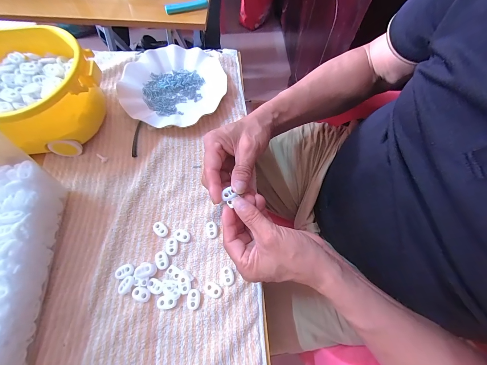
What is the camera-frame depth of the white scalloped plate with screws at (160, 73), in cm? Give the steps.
Edges: (116, 85), (227, 85)
True size across the line of sight ≈ 19.9 cm
Size in the image = 227 - 116 = 111 px
Focal length ≈ 220 px
Distance = focal length × true size / size in the image = 220 × 19.9 / 111 = 39.4 cm
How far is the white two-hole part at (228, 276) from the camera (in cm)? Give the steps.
Edges: (227, 265), (227, 286)
True size across the line of sight ≈ 2.6 cm
Size in the image = 286 - 265 = 21 px
Distance = focal length × true size / size in the image = 220 × 2.6 / 21 = 27.2 cm
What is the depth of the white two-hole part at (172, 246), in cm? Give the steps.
Edges: (171, 237), (171, 255)
True size across the line of sight ≈ 2.4 cm
Size in the image = 255 - 237 = 18 px
Distance = focal length × true size / size in the image = 220 × 2.4 / 18 = 29.3 cm
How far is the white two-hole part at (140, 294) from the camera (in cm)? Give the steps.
Edges: (131, 294), (150, 294)
True size across the line of sight ≈ 2.4 cm
Size in the image = 150 - 131 = 19 px
Distance = focal length × true size / size in the image = 220 × 2.4 / 19 = 27.8 cm
